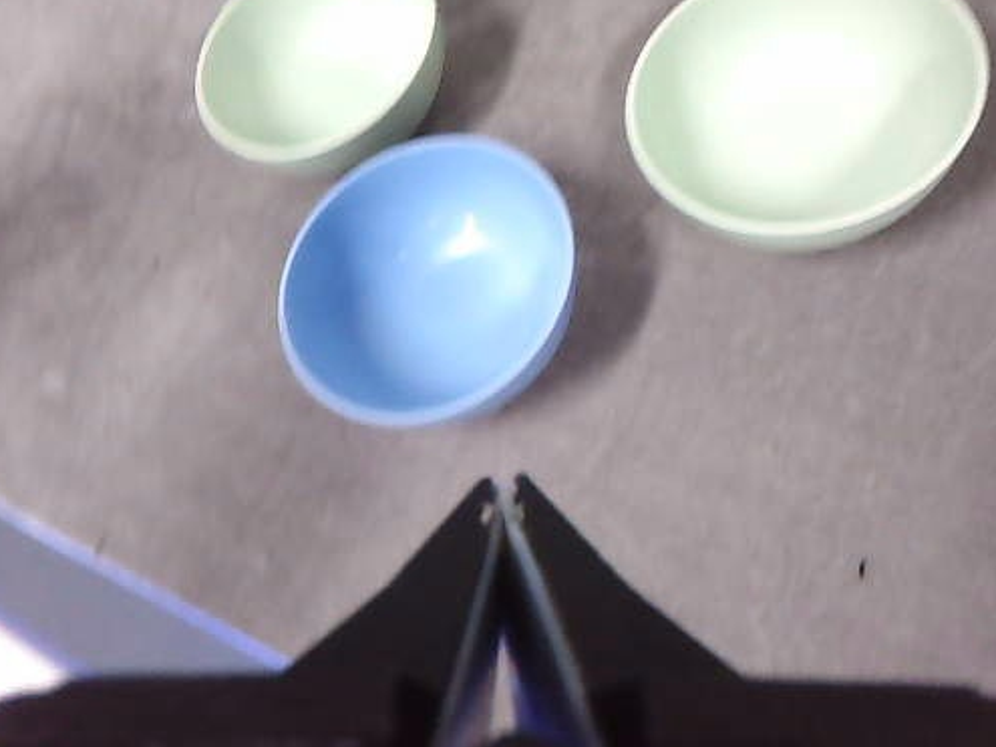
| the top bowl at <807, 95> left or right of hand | right |
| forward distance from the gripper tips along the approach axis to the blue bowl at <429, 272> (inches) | 12.4 |
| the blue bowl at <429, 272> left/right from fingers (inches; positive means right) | -1.4 |
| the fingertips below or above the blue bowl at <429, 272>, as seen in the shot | below |
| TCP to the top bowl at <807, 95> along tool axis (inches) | 12.2 |
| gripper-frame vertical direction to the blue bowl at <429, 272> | down |
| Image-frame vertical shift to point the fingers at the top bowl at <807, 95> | up |
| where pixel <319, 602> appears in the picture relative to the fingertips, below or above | below |
